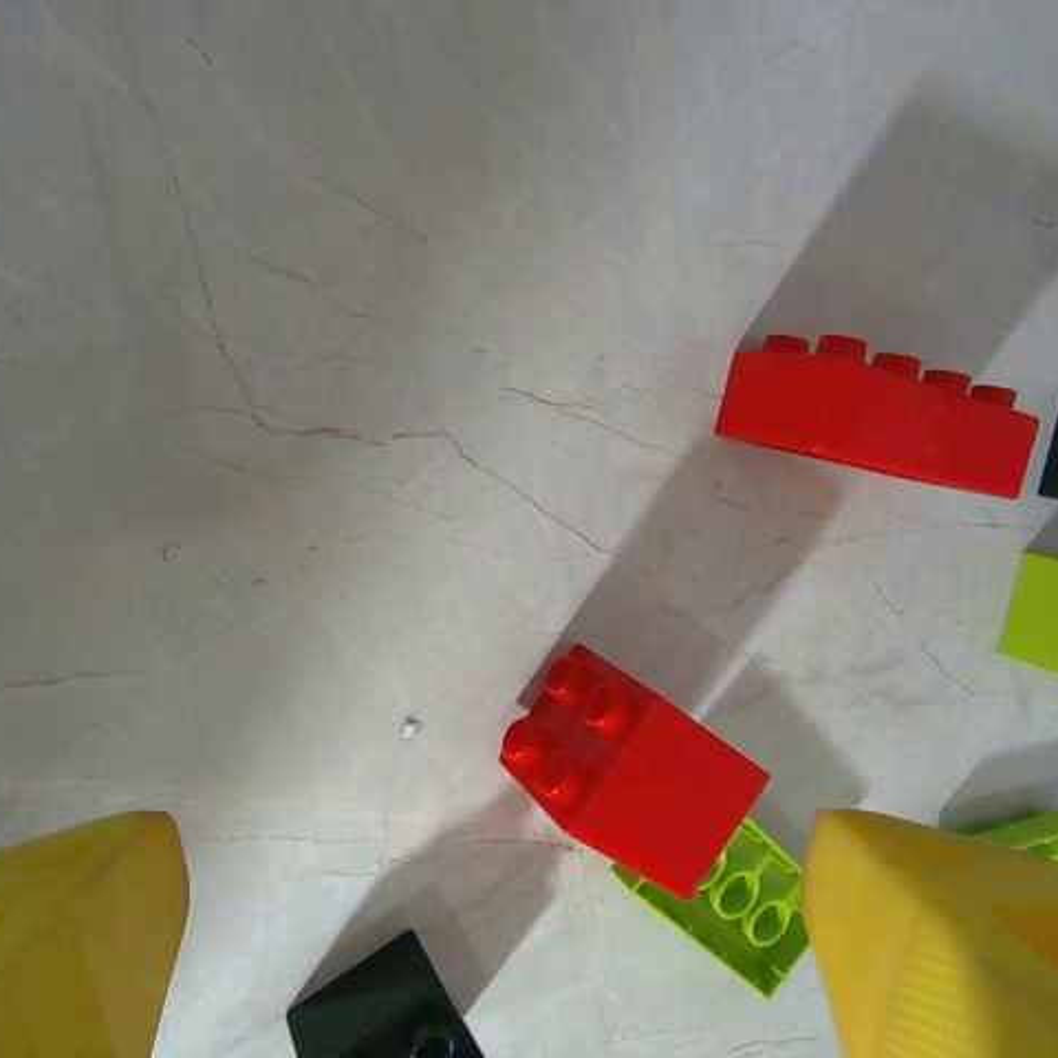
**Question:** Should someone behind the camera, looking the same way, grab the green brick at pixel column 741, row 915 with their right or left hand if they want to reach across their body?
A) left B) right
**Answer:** A

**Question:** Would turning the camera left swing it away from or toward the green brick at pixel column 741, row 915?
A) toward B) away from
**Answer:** B

